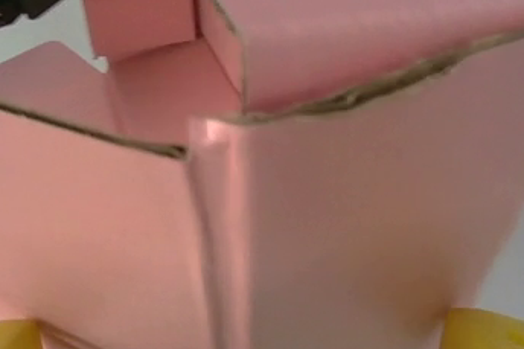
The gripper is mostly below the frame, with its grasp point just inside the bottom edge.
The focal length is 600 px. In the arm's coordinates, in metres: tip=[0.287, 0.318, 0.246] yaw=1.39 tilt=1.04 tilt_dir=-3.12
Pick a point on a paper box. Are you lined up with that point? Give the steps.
Paper box: at (241, 223)
Where the gripper would land if it went straight down: (234, 335)
Error right in the image ≈ 0.015 m
Error up in the image ≈ 0.004 m
Image right, in the arm's axes = (cos(yaw), sin(yaw)) = (cos(1.39), sin(1.39)) = (0.180, 0.984)
Image up, in the arm's axes = (-sin(yaw), cos(yaw)) = (-0.984, 0.180)
Move = error right · image right + error up · image up = 0.015 · (0.180, 0.984) + 0.004 · (-0.984, 0.180) = (-0.001, 0.015) m
Goal = tip + move = (0.287, 0.318) + (-0.001, 0.015) = (0.286, 0.333) m
Distance to move = √((-0.001)² + 0.015²) = 0.015 m
Lined up (within 0.02 m)? 0.015 < 0.02, so yes
